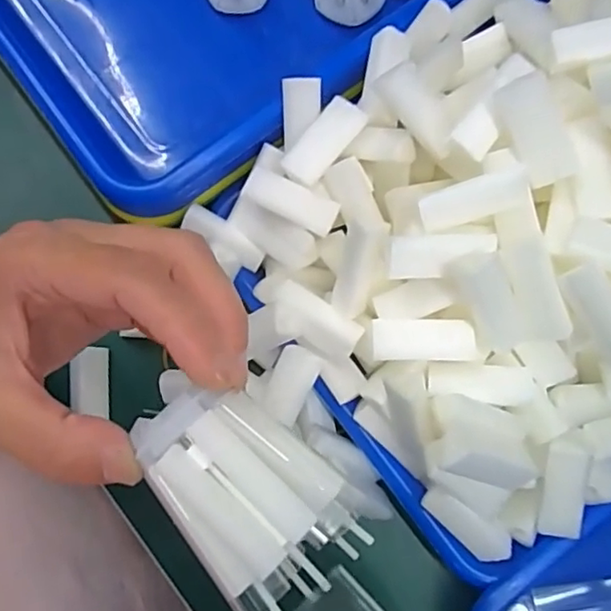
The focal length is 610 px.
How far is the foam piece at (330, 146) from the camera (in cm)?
28.9
